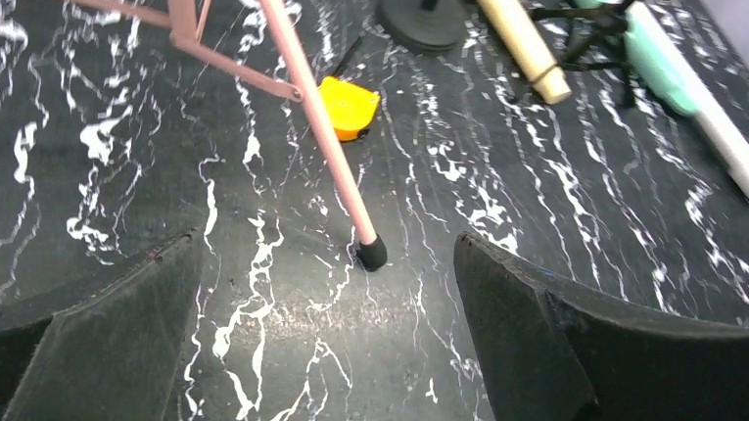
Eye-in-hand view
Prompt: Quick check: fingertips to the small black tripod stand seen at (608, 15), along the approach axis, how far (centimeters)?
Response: About 33.1 cm.

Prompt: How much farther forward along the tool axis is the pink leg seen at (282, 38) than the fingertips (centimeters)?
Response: About 14.7 cm.

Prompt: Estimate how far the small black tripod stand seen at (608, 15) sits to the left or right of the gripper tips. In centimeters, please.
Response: 28.4 cm right.

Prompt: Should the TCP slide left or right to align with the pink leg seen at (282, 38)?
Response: Left.

